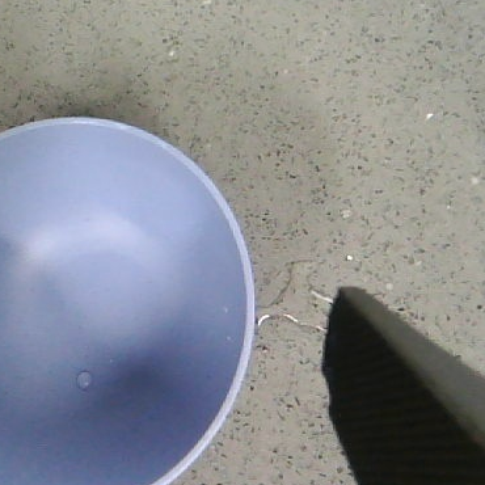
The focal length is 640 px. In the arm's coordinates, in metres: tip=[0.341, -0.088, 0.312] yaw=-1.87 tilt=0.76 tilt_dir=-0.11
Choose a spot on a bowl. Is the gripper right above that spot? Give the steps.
Bowl: pixel (63, 303)
Spot straight below the gripper: (225, 381)
Error right in the image ~ -0.080 m
Error up in the image ~ 0.042 m
Image right, in the arm's axes = (cos(yaw), sin(yaw)) = (cos(-1.87), sin(-1.87)) = (-0.295, -0.956)
Image up, in the arm's axes = (-sin(yaw), cos(yaw)) = (0.956, -0.295)
Move = error right * image right + error up * image up = -0.080 * (-0.295, -0.956) + 0.042 * (0.956, -0.295) = (0.064, 0.064) m
Target = tip + move = (0.341, -0.088) + (0.064, 0.064) = (0.405, -0.024) m
Distance to move = sqrt(0.064**2 + 0.064**2) = 0.091 m
Lined up (within 0.02 m)? 0.091 >= 0.02, so no
